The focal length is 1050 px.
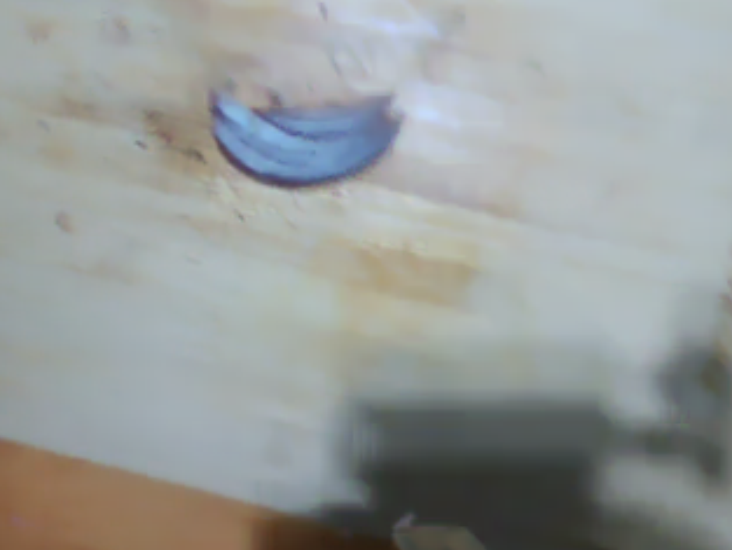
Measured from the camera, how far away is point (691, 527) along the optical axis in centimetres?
41.2

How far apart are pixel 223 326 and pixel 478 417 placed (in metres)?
0.104

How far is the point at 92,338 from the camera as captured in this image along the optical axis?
16.23 inches

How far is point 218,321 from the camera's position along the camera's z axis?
16.11 inches

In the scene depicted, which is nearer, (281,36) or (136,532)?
(281,36)

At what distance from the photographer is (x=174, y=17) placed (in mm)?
400

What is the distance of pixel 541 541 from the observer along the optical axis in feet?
1.356

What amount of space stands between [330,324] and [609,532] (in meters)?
0.132

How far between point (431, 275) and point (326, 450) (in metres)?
0.080

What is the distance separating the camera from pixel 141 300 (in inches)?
16.13

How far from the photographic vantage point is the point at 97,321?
41.1 centimetres

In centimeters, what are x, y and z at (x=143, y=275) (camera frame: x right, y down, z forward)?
(-8.7, 0.0, 40.9)

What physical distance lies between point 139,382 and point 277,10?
154 millimetres

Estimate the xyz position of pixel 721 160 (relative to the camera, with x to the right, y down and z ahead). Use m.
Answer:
(0.127, -0.041, 0.400)

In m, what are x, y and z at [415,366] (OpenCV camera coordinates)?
(0.019, 0.035, 0.408)

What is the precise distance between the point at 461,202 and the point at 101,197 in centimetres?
13.9

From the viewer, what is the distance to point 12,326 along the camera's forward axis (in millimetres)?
414

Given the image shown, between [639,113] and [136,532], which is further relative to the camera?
[136,532]

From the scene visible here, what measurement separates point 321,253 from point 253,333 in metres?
0.041

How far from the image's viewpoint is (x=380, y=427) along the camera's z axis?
411 millimetres
